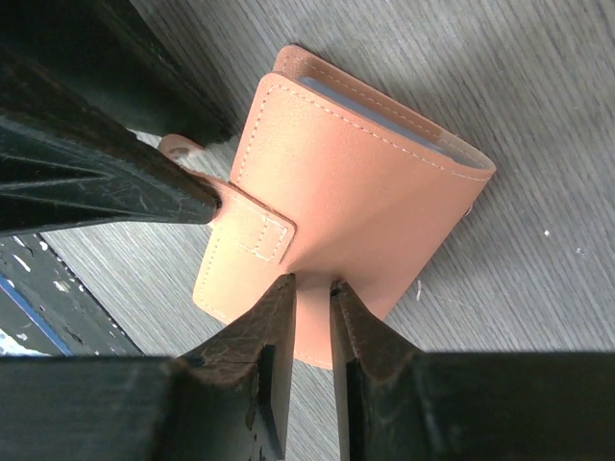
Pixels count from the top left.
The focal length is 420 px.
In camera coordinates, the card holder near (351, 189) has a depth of 12.3 cm.
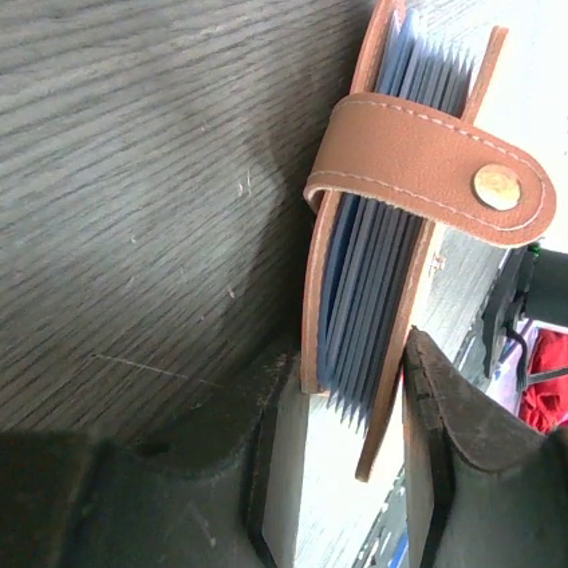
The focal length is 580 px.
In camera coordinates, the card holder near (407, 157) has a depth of 11.2 cm.
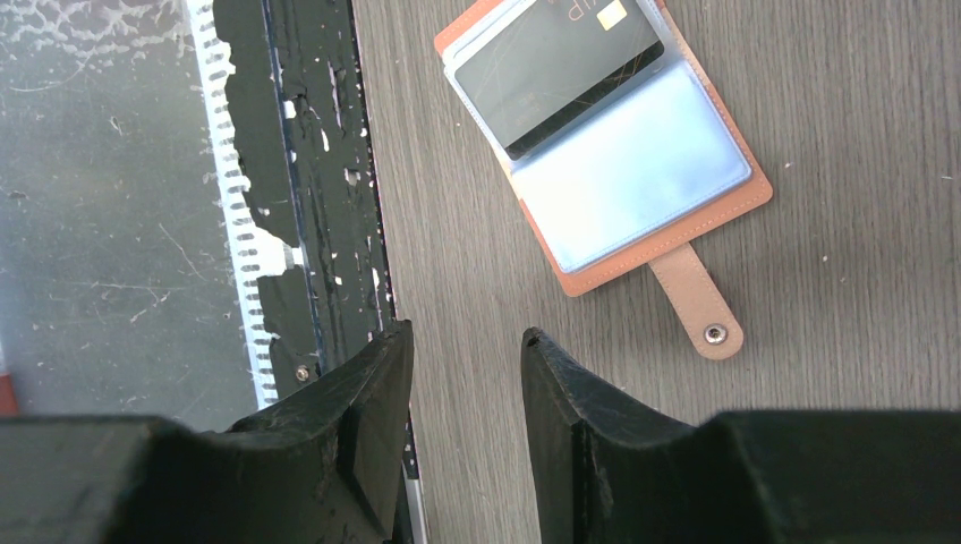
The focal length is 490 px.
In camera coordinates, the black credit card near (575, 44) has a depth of 22.4 cm.
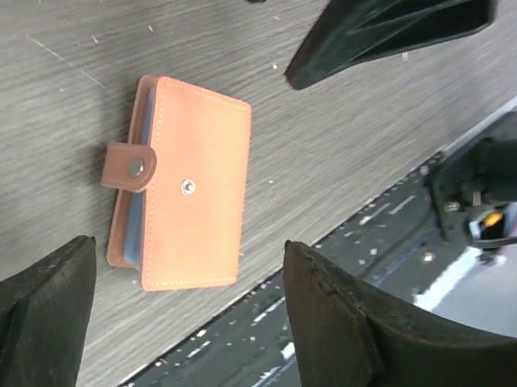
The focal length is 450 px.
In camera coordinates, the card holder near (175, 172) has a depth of 21.9 cm.
